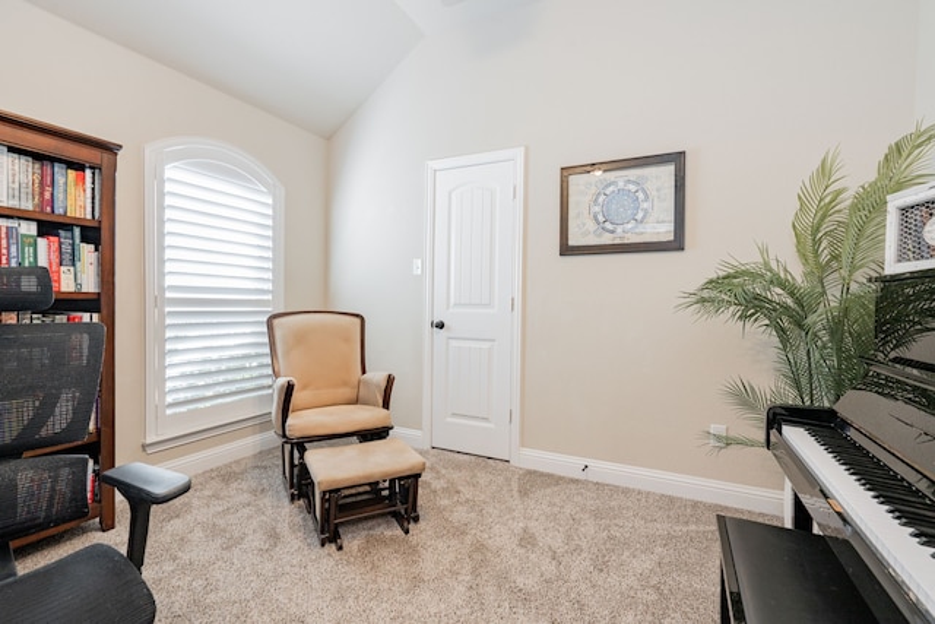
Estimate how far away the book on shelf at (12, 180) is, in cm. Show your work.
Opposite edges: (12, 153), (12, 207)
Actual size ≈ 22.7 cm
Size in the image = 207 - 153 = 54 px
Focal length ≈ 420 px
Depth = focal length · actual size / size in the image = 420 · 22.7 / 54 = 176.6 cm
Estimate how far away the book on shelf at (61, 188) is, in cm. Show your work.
Opposite edges: (60, 163), (59, 215)
Actual size ≈ 23.1 cm
Size in the image = √((60 - 59)² + (215 - 163)²) = 52 px
Depth = focal length · actual size / size in the image = 420 · 23.1 / 52 = 186.6 cm
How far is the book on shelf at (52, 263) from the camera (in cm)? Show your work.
Opposite edges: (50, 235), (59, 291)
Actual size ≈ 25.0 cm
Size in the image = √((59 - 50)² + (291 - 235)²) = 57 px
Depth = focal length · actual size / size in the image = 420 · 25.0 / 57 = 184.2 cm
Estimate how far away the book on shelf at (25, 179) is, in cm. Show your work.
Opposite edges: (25, 156), (25, 209)
Actual size ≈ 22.5 cm
Size in the image = 209 - 156 = 53 px
Depth = focal length · actual size / size in the image = 420 · 22.5 / 53 = 178.3 cm
